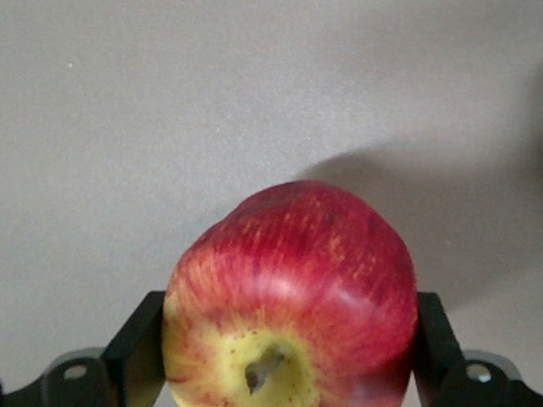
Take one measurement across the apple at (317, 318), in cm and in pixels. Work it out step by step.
Real span: about 6.3 cm
Opposite edges: (164, 318), (416, 318)
Span in the image = 416 - 164 = 252 px
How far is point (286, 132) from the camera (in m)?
0.213
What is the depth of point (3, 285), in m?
0.244
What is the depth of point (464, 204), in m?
0.202
